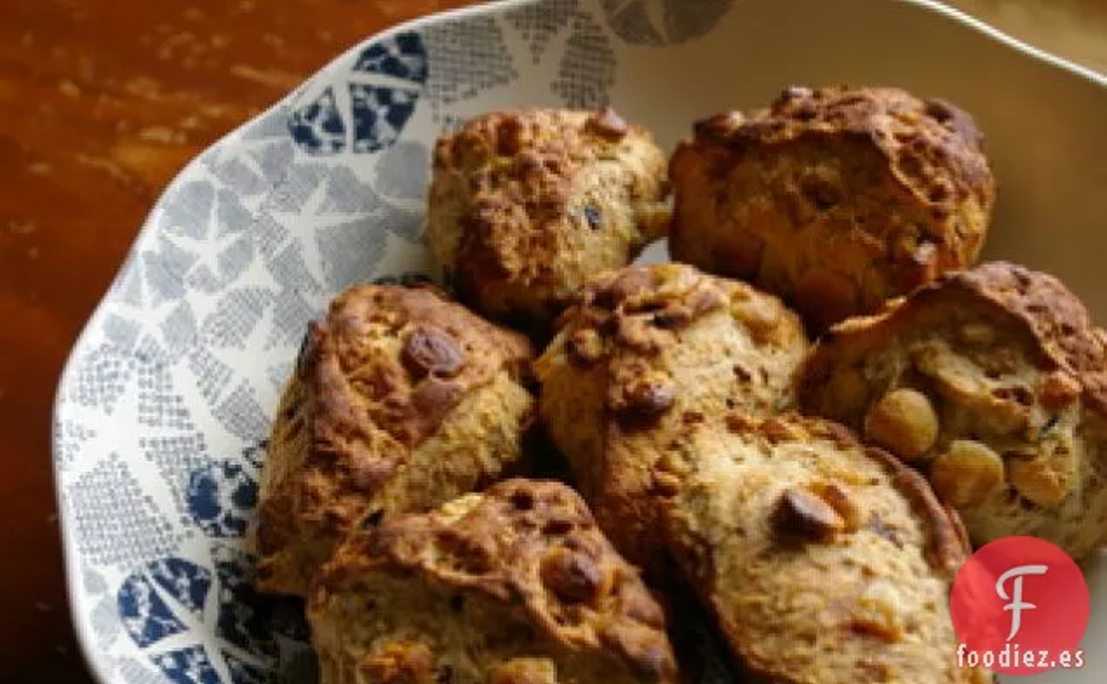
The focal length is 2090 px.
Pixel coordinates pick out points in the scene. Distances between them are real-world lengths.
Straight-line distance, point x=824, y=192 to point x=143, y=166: two hundred three millimetres.
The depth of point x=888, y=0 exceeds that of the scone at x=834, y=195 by sixty-nine millimetres.
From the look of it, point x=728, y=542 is three hundred ninety-six millimetres from the camera.
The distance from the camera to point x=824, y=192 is four hundred fifty-three millimetres.
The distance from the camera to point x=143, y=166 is five hundred sixty-four millimetres.
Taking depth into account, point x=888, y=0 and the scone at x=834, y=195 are ninety millimetres apart.
